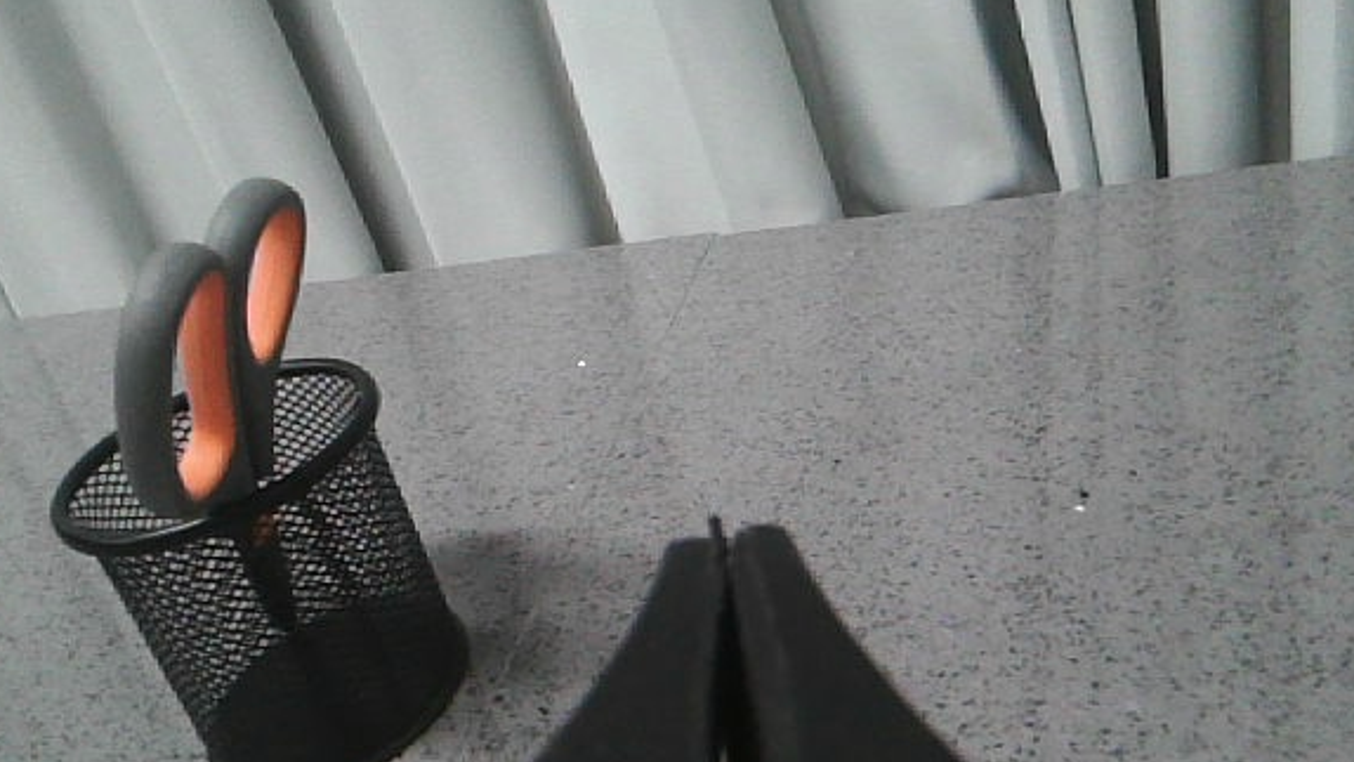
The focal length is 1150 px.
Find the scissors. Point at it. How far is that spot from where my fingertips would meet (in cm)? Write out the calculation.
Where the fingertips would meet: at (737, 619), depth ≈ 11.7 cm
Scissors: at (215, 300), depth ≈ 25.7 cm
Ahead = object depth − fingertip depth = 25.7 − 11.7 = 14.0 cm
Right of the fingertips ≈ -11.4 cm
Down from the fingertips ≈ -3.3 cm
Distance = √(ahead² + right² + down²) = √(14.0² + (-11.4)² + (-3.3)²) = 18.4 cm
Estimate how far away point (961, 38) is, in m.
0.607
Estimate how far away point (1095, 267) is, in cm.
51.3
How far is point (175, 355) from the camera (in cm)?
25.3
